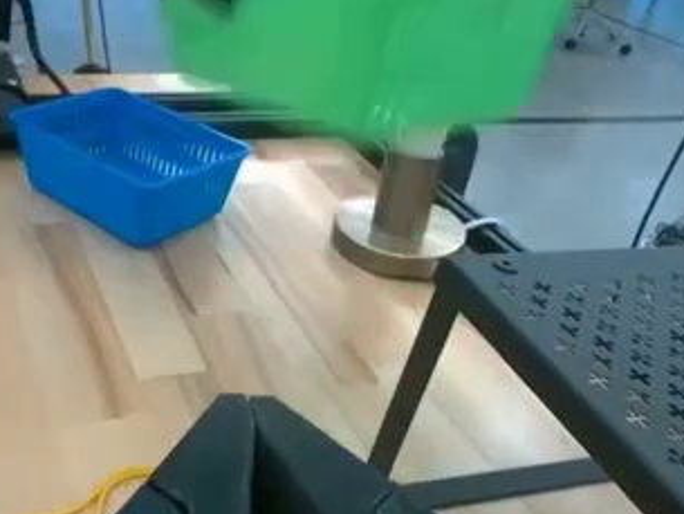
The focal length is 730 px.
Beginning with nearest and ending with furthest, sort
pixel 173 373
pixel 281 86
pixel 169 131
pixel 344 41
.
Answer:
pixel 344 41 < pixel 281 86 < pixel 173 373 < pixel 169 131

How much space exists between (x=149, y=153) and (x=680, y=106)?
4.055 metres

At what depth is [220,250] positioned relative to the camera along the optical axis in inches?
20.43

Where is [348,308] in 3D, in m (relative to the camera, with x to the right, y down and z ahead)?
(0.002, 0.034, 0.490)

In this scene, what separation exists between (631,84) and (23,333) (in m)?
4.441

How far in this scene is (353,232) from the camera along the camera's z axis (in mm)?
548

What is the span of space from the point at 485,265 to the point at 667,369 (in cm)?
6.7

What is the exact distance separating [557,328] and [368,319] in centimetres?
23.5

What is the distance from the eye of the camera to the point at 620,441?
216mm

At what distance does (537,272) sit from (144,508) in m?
0.241

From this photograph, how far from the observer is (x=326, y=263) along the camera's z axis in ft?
1.757

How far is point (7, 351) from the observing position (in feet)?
1.235

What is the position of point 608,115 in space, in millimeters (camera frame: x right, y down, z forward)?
(1243, -671, 3861)

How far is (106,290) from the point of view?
1.460 feet

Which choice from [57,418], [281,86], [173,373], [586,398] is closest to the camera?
[586,398]

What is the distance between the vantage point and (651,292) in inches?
11.54

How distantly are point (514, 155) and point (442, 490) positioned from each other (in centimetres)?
301.5

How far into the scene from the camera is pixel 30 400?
0.350 meters

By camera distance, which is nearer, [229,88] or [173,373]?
[229,88]

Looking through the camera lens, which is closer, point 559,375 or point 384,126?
point 559,375

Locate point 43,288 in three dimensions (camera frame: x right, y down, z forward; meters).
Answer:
(-0.187, 0.019, 0.432)

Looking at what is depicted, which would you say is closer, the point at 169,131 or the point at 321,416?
the point at 321,416

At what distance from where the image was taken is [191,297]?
46.2 cm
